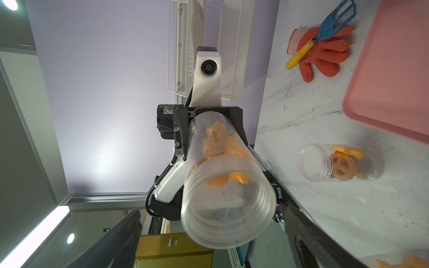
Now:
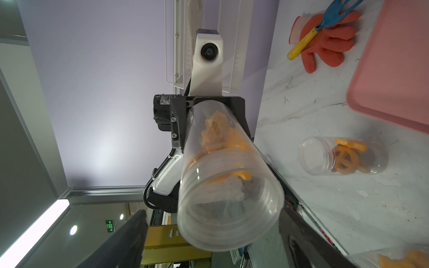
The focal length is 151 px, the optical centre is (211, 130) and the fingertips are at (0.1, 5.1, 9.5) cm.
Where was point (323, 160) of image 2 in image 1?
[321, 166]
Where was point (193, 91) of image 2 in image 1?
[194, 102]
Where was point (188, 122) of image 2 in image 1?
[190, 132]
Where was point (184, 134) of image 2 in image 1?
[187, 143]
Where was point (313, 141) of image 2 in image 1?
[312, 148]
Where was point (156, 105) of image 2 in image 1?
[159, 115]
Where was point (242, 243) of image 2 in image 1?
[240, 242]
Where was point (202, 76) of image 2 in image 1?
[203, 89]
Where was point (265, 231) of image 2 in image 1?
[261, 231]
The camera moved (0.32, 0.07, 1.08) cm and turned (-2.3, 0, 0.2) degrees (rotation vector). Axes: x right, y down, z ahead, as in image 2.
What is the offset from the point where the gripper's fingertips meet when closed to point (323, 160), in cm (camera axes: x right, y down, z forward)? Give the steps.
Match in image 1: (321, 166)
Lens distortion: small
Without the rotation = (321, 166) rotated by (2.3, 0, -0.2) degrees = (320, 159)
Parallax in x = 320 - 323 = -3 px, too small to triangulate
Depth by eye ≈ 24.4 cm
Right of the camera ≈ 18.1 cm
Down from the camera ≈ 4.5 cm
Offset = (right, down, depth) - fingertips = (18.1, 4.5, 24.4) - (0.1, 5.1, 9.5) = (18.0, -0.6, 14.9) cm
If I closed now, would that point be between the fingertips? no
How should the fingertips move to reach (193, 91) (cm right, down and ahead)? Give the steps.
Match in image 1: (194, 102)
Lens distortion: small
Without the rotation = (194, 102) rotated by (2.3, 0, -0.2) degrees = (194, 96)
Parallax in y = 96 - 91 = 5 px, too small to triangulate
Depth by eye ≈ 21.8 cm
Right of the camera ≈ -2.7 cm
Down from the camera ≈ -5.4 cm
Offset = (right, down, depth) - fingertips = (-2.7, -5.4, 21.8) - (0.1, 5.1, 9.5) = (-2.8, -10.5, 12.3) cm
If I closed now, would that point be between the fingertips? no
